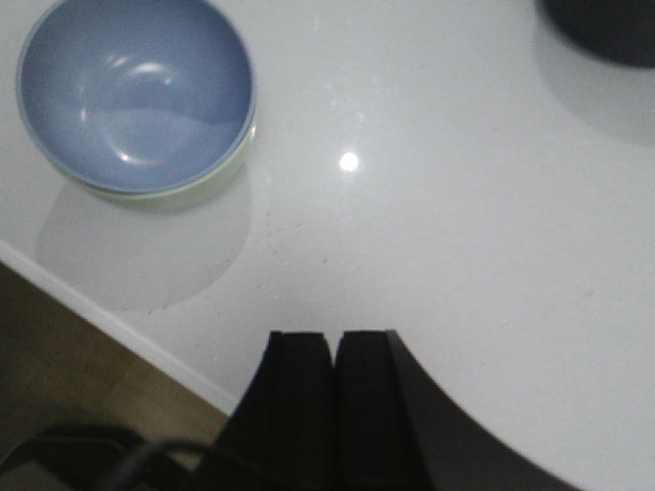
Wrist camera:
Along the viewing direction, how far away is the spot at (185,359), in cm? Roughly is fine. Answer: 31 cm.
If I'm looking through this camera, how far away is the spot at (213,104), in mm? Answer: 353 mm.
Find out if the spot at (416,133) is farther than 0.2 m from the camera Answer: Yep.
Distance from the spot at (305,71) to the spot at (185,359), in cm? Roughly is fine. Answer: 24 cm.
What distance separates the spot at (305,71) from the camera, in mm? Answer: 408 mm.
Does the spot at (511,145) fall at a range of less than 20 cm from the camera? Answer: Nope.
